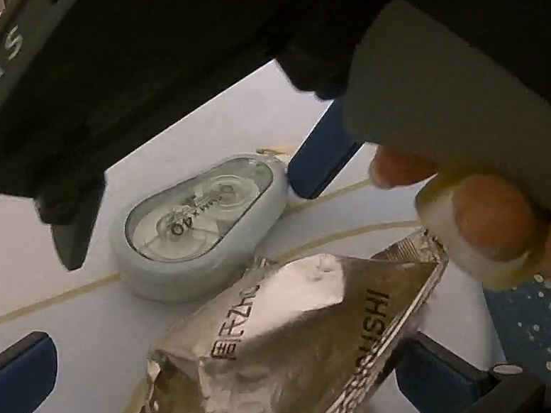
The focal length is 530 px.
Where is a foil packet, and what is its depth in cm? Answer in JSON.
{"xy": [254, 385], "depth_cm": 10.4}
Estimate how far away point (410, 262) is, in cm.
12.3
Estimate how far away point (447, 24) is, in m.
0.066
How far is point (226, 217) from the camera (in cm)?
19.6
